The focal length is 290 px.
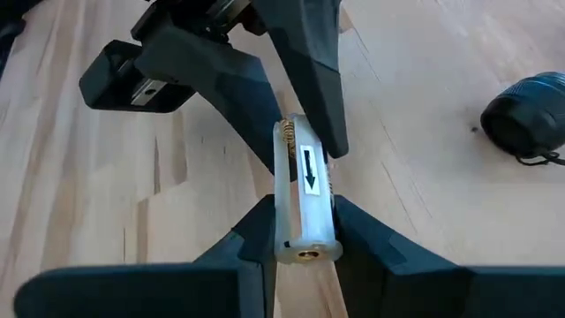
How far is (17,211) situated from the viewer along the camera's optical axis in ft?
0.780

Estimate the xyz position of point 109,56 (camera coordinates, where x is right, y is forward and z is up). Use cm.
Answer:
(-8.1, 13.4, 4.8)

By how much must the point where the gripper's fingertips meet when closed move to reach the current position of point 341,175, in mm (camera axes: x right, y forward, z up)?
(19, 32, 11)

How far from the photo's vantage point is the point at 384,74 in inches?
6.07

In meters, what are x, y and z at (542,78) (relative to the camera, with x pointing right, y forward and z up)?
(0.094, 0.103, 0.029)

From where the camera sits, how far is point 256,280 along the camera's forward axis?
0.060 m

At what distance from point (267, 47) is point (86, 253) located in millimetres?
183

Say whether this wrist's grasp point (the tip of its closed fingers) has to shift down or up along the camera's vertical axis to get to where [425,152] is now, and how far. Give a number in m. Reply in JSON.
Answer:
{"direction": "up", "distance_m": 0.022}

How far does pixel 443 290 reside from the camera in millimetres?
42

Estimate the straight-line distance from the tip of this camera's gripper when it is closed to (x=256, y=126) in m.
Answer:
0.039

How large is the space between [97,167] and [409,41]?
231 mm

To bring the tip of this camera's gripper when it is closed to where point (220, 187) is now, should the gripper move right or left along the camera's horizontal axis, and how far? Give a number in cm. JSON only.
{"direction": "left", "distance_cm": 4.6}

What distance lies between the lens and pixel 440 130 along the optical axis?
0.431ft

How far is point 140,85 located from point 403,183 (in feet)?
0.447

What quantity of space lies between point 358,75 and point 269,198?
96 mm

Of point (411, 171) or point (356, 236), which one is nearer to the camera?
point (356, 236)

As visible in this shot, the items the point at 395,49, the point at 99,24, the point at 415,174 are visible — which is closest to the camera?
the point at 415,174

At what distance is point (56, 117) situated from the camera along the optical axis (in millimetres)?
270

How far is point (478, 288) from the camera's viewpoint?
0.119ft

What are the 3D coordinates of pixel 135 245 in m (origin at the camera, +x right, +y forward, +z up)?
(-0.089, 0.174, -0.052)

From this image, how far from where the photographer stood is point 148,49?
12.0 centimetres

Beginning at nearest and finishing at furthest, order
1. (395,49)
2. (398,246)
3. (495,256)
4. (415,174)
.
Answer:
(398,246)
(495,256)
(415,174)
(395,49)

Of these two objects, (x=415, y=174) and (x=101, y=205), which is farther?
(x=101, y=205)

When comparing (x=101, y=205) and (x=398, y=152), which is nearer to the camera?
(x=398, y=152)

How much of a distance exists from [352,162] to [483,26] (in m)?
0.095

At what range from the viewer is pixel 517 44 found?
13.3 centimetres

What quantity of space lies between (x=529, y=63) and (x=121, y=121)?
0.261 metres
